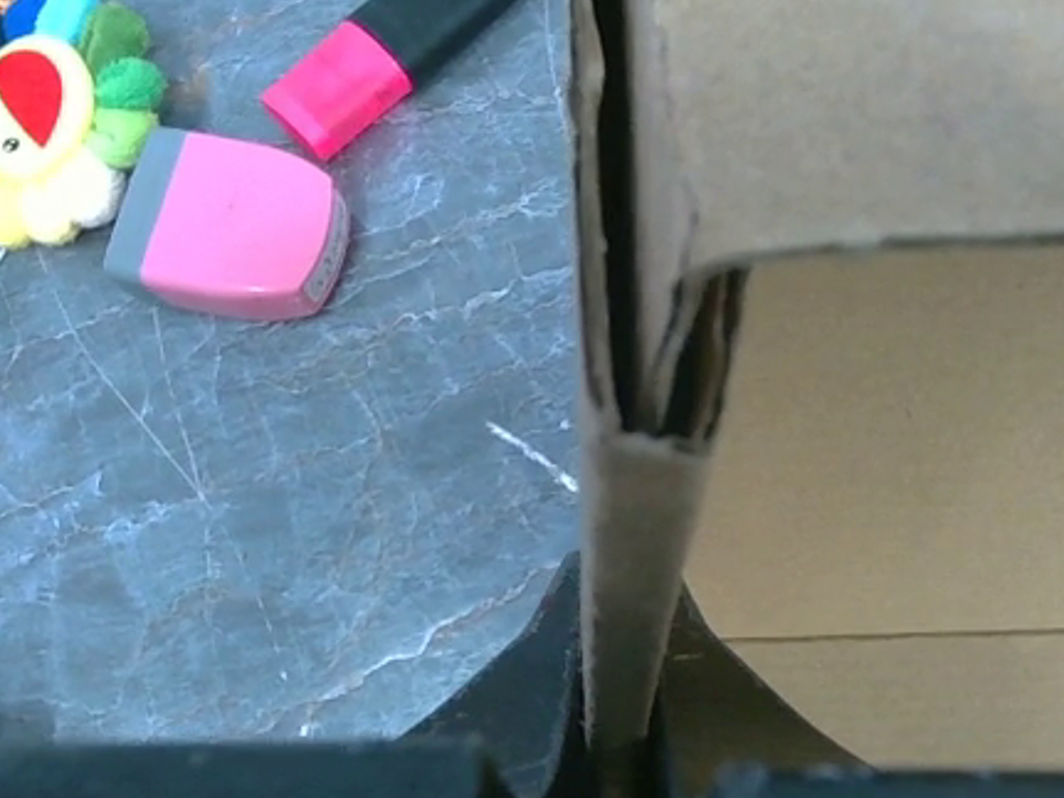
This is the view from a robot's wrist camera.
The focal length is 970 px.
Moving sideways at a steady speed, the pink eraser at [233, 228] would exit the picture slowest by heading which way, left or right?
right
To group a napkin with the pink eraser, which side of the photo, left or right, should it be placed on?
left
